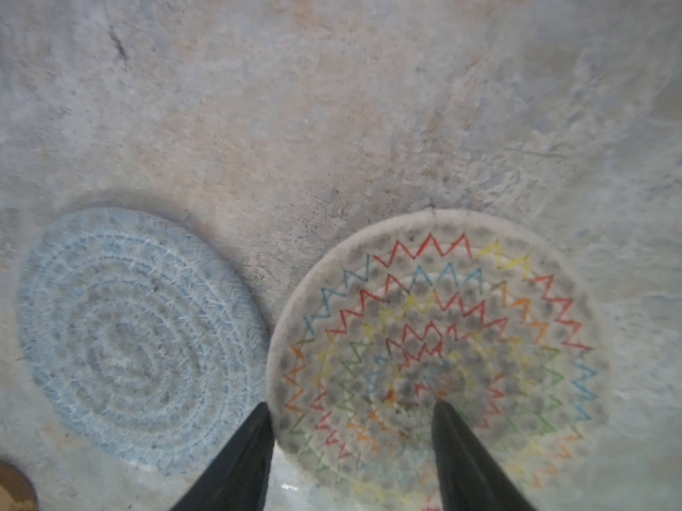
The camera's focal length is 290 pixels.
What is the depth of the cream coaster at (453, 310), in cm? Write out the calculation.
True span ~ 11.1 cm
Edges: (267, 388), (604, 330)
Span in pixels = sqrt((604 - 267)**2 + (388 - 330)**2) = 342 px
Depth = focal length * true span / span in pixels = 290 * 11.1 / 342 = 9.4 cm
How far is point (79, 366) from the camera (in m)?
0.115
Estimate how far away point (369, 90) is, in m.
0.083
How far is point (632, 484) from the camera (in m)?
0.096
